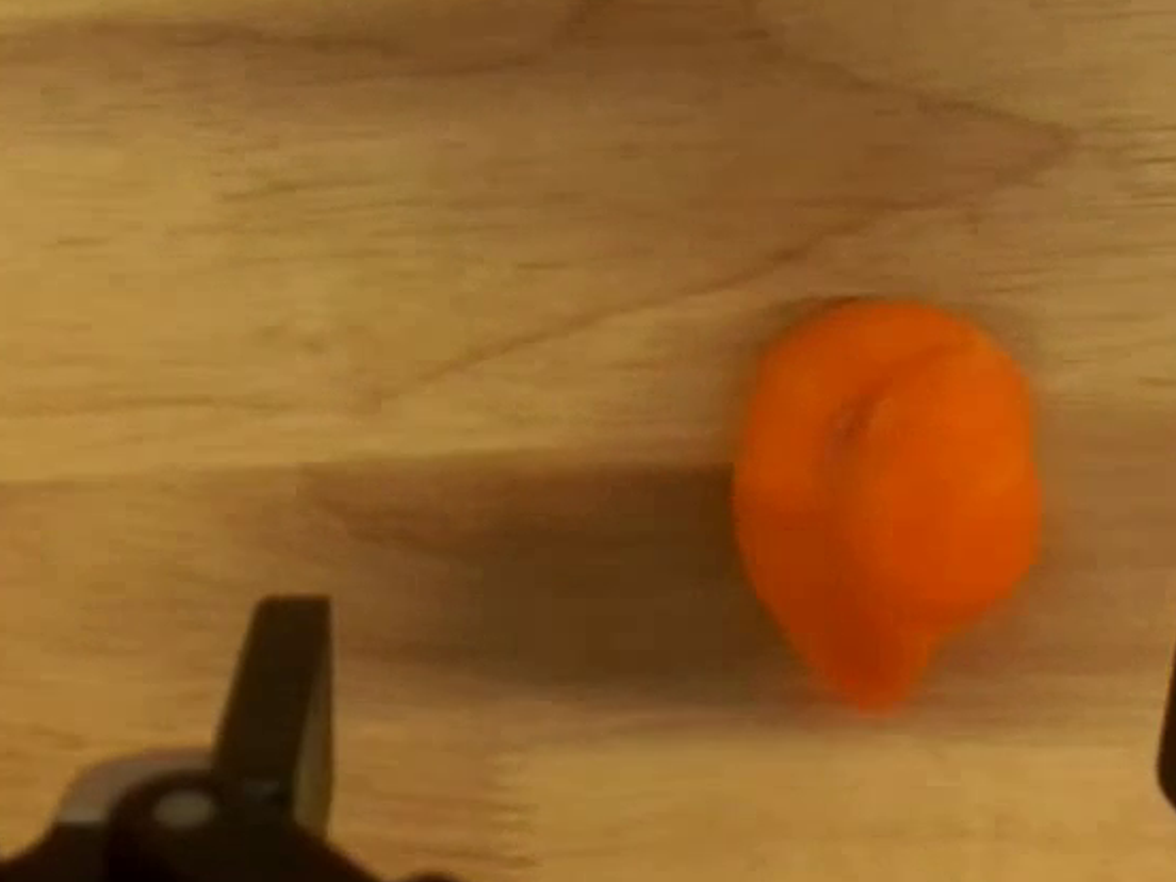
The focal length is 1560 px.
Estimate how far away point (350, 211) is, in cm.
21.2
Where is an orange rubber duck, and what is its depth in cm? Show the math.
Pixel: (897, 461)
Opposite edges: (761, 596), (1006, 356)
Size in pixels = √((1006 - 761)² + (596 - 356)²) = 343 px
Real size ≈ 4.0 cm
Distance = focal length × real size / size in pixels = 1560 × 4.0 / 343 = 18.2 cm
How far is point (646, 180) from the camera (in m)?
0.207
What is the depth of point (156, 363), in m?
0.221
